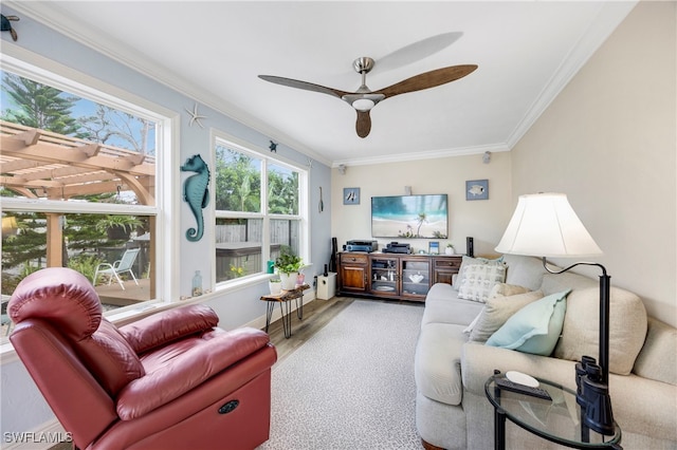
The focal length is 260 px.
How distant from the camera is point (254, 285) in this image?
127 inches

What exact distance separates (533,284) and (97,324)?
3028mm

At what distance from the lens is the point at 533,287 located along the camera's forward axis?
7.61 feet

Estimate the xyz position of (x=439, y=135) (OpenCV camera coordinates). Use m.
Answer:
(1.43, -1.26, 3.69)

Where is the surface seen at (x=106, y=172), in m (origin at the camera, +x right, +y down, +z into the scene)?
(-1.77, -0.40, 2.00)

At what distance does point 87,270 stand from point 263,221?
192 cm

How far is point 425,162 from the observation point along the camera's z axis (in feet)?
15.0

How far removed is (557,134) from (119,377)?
3515 mm

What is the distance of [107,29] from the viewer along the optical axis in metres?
1.71

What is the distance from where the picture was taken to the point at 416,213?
14.9 ft

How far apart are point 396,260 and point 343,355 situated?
2.11m

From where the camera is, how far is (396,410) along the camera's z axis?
1.83m

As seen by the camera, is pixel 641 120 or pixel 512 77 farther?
pixel 512 77

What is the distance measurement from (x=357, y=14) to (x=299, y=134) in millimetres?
2186

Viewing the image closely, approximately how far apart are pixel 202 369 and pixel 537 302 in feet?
5.94

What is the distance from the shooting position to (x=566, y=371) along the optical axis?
1248 mm

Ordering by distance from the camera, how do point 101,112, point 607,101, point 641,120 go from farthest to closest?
point 101,112, point 607,101, point 641,120

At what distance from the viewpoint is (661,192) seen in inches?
49.4

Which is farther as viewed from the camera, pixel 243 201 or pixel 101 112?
pixel 243 201

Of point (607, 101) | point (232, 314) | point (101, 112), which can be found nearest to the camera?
point (607, 101)

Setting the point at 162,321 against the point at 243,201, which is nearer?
the point at 162,321

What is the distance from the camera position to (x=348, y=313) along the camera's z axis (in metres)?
3.80

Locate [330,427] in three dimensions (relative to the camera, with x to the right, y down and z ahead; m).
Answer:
(-0.05, 1.31, 1.68)
